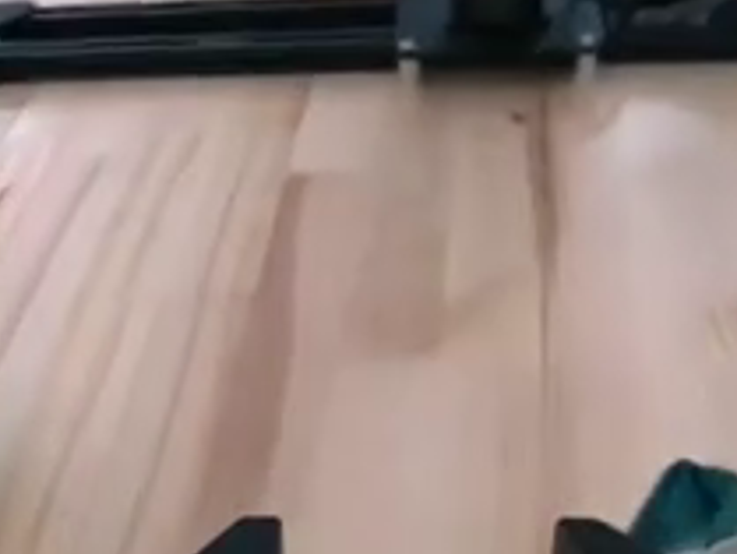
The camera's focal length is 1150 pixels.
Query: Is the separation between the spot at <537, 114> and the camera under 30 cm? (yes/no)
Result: No.
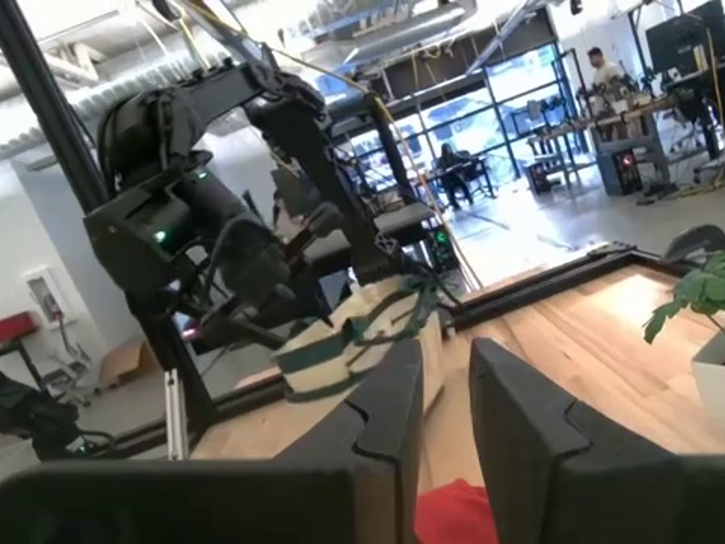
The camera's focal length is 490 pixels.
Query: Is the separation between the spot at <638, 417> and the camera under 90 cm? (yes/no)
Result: Yes.
